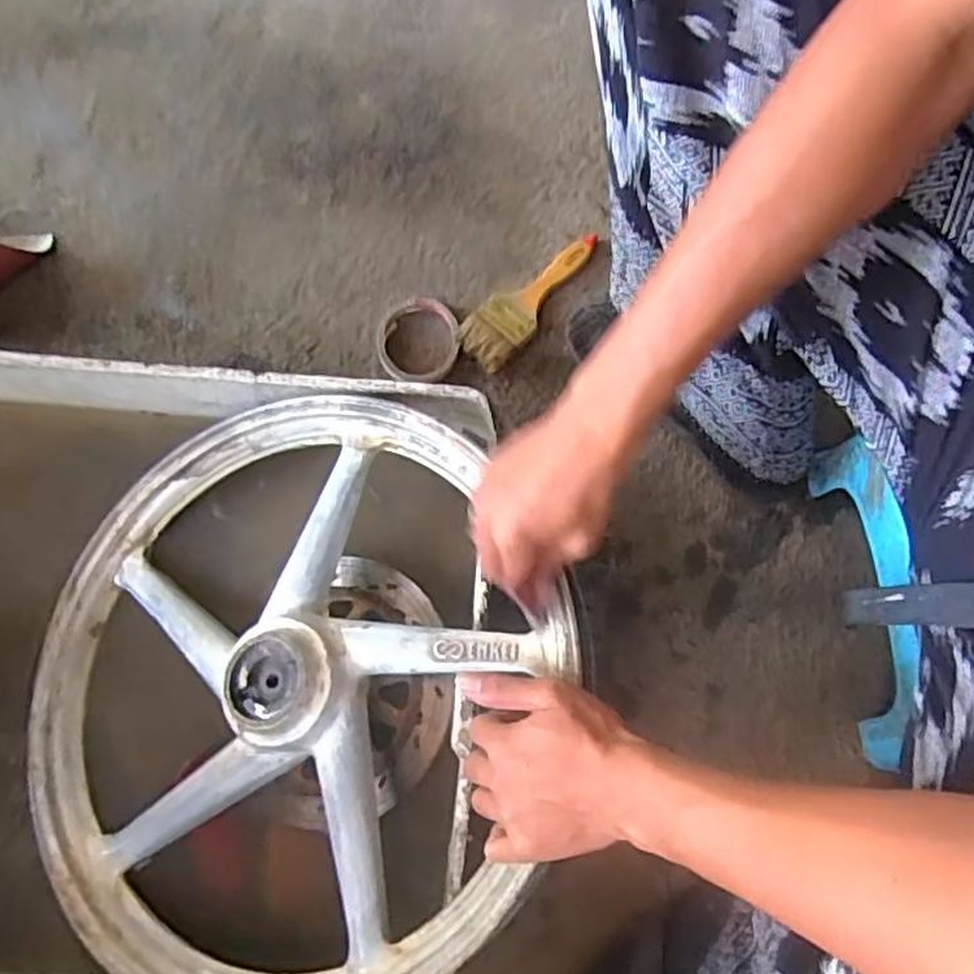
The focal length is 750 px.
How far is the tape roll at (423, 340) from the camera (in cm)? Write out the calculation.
Opposite edges: (421, 297), (420, 383)
True size ≈ 8.6 cm
Apparent size = √((421 − 420)² + (383 − 297)²) = 86 px
Depth = focal length × true size ÷ apparent size = 750 × 8.6 ÷ 86 = 75.0 cm
